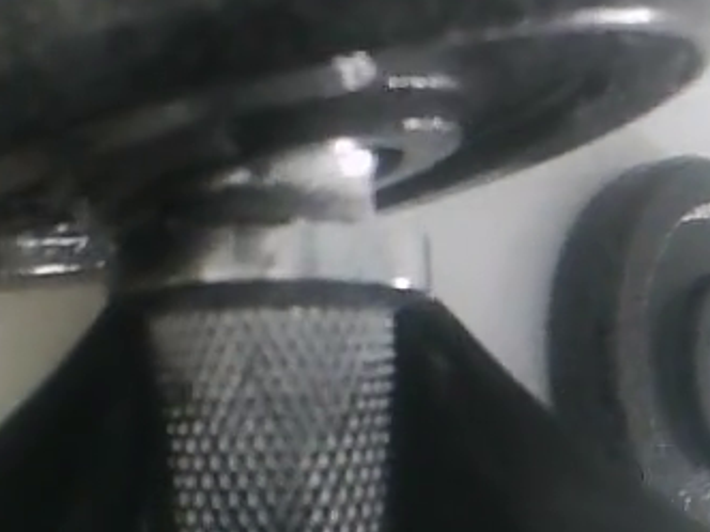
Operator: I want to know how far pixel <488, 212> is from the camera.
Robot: 18.4 cm
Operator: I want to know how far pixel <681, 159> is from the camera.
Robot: 21.0 cm
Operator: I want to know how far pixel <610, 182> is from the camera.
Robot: 20.6 cm
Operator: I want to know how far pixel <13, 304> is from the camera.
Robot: 13.5 cm
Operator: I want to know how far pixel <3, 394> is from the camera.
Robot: 13.3 cm
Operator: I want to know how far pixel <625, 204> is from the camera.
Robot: 19.6 cm
